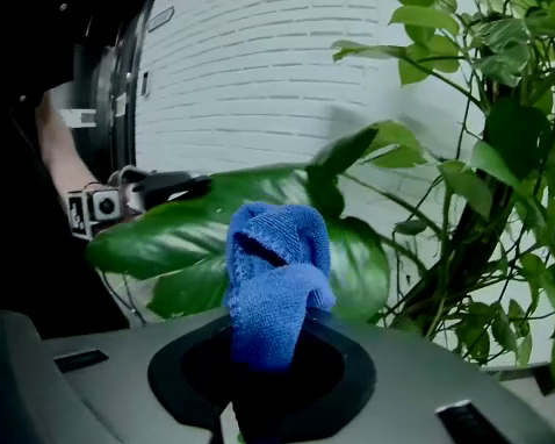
Of point x=297, y=142 and point x=301, y=289, which sits deeper in the scene?
A) point x=297, y=142 B) point x=301, y=289
A)
camera to point x=158, y=177 distance pls
A) 18cm B) 63cm C) 33cm
A)
Which is nearest the camera out of point x=386, y=200 and point x=243, y=156?
A) point x=386, y=200 B) point x=243, y=156
A)
At what distance from the camera does point x=340, y=133 appear?
A) 26cm B) 13cm C) 55cm
C)
